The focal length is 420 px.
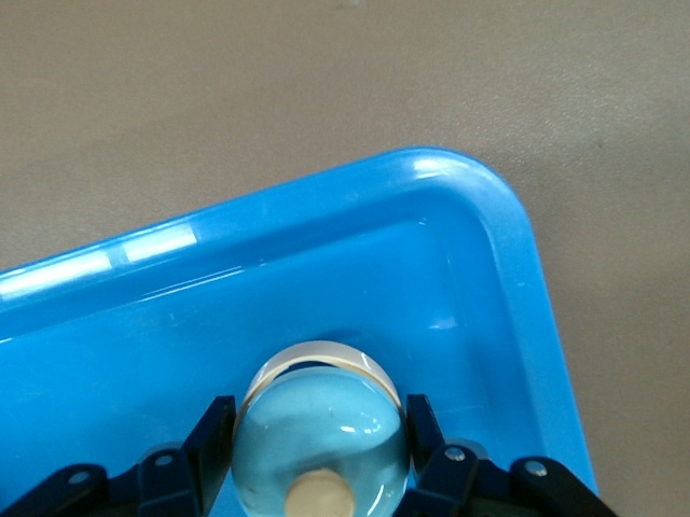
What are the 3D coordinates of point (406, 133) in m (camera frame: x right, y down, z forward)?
(0.023, -0.049, 0.162)

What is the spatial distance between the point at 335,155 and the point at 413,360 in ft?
0.29

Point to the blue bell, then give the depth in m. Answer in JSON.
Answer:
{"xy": [320, 432], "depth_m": 0.120}

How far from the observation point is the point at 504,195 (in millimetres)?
131

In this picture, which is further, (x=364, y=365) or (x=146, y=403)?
(x=146, y=403)

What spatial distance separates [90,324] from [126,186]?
0.06 meters

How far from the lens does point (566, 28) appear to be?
0.15 m

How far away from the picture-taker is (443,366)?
0.17 metres

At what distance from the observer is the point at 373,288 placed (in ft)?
0.55

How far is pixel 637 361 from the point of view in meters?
0.17

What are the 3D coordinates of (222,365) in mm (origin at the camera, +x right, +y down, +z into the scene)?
(-52, 44, 173)

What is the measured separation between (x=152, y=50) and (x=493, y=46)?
0.13 metres

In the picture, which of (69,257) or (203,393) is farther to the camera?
(203,393)

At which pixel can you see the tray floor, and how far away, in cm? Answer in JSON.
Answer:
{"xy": [356, 280], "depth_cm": 16.6}

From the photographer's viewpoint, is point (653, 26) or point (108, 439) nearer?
point (653, 26)

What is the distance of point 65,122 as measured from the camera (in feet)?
0.55

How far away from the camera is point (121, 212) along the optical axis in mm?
170

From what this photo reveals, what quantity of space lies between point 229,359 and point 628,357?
0.532 ft

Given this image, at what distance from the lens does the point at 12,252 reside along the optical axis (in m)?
0.17
